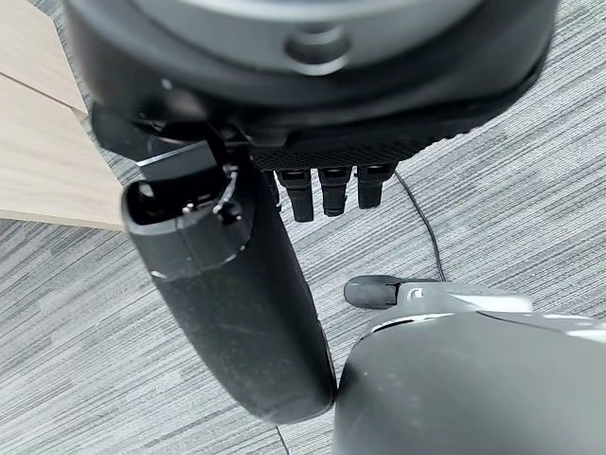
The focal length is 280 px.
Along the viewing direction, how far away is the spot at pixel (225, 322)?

It's about 7.5 cm away.

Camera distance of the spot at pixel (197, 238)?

6.2 cm, roughly.

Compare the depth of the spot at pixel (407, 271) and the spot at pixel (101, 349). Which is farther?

That's the spot at pixel (101, 349).

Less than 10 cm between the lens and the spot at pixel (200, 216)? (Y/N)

Y

